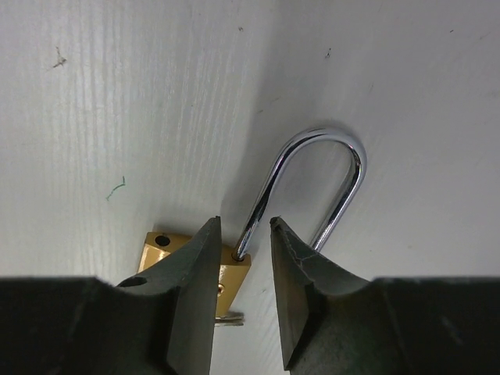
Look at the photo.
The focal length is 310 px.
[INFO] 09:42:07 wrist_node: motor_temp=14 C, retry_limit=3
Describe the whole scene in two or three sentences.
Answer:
A brass padlock with a long, shiny shackle lies open on a pale surface. Two dark gripper fingers reach in from the bottom and partly cover it. A few small specks and a bit of green thread are scattered on the surface.
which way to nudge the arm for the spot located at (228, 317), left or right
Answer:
left
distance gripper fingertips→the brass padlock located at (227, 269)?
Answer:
about 3 centimeters
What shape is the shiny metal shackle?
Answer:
A long U shape
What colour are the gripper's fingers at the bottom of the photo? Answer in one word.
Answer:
Black
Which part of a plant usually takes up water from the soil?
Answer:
The roots
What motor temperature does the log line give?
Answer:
14 C
